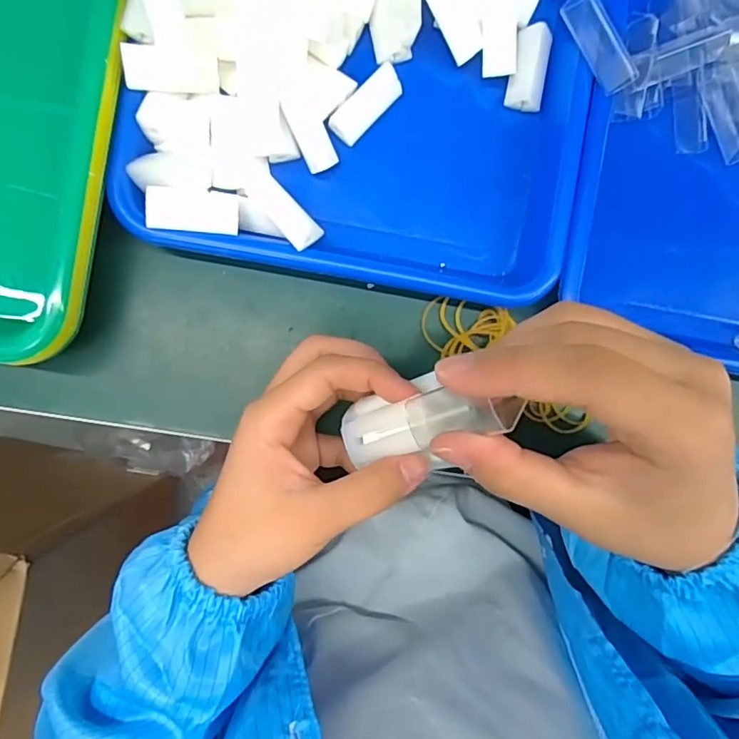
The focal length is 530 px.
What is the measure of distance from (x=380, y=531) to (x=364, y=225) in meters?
0.20

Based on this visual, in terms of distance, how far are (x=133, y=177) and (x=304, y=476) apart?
181mm

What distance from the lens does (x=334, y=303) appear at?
0.32 m

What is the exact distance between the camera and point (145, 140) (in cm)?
28.7

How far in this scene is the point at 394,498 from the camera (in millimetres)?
225

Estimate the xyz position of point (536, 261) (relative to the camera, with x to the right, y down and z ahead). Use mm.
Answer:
(96, -62, 305)

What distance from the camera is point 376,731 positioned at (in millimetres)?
234

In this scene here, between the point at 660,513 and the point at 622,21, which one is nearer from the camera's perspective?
the point at 660,513

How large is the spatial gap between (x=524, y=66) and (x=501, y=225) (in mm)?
91

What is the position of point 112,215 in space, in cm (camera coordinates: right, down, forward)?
(-13.5, -8.1, 28.1)

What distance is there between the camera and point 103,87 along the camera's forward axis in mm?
262

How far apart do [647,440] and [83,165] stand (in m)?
0.27

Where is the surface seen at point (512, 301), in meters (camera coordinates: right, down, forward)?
(0.082, -0.039, 0.305)

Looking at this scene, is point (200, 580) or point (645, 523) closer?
point (645, 523)

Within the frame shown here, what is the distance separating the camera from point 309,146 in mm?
299

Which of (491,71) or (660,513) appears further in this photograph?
(491,71)

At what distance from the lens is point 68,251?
26.0cm

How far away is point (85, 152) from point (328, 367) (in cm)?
16.2

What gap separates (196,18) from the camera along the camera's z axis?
26.2 cm

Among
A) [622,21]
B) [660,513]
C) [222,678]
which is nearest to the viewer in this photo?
[660,513]

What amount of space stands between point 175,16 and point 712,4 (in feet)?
0.99

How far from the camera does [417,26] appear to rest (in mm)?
293

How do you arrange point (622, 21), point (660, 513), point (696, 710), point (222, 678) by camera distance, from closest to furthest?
1. point (660, 513)
2. point (222, 678)
3. point (696, 710)
4. point (622, 21)
